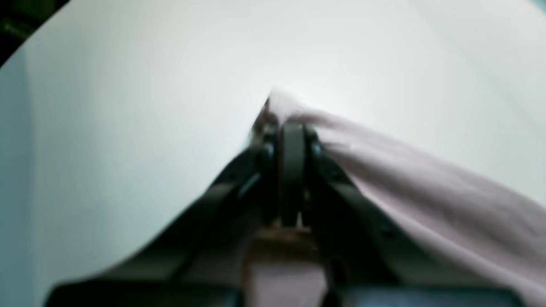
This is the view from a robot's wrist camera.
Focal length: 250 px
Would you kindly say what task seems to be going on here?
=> The gripper seems to be handling a piece of cloth on a pale surface.
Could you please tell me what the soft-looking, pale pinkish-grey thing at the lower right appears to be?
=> It appears to be a piece of fabric.
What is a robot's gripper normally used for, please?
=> Grasping and holding objects.
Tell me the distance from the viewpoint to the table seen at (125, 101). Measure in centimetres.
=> ~19.4 centimetres
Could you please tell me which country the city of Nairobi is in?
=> Nairobi is in Kenya.
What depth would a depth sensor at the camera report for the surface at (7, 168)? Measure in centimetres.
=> ~15.9 centimetres
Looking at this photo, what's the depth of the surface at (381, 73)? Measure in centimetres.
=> ~25.3 centimetres
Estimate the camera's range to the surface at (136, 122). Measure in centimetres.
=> ~18.7 centimetres
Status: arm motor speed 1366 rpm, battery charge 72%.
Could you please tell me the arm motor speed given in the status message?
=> 1366 rpm
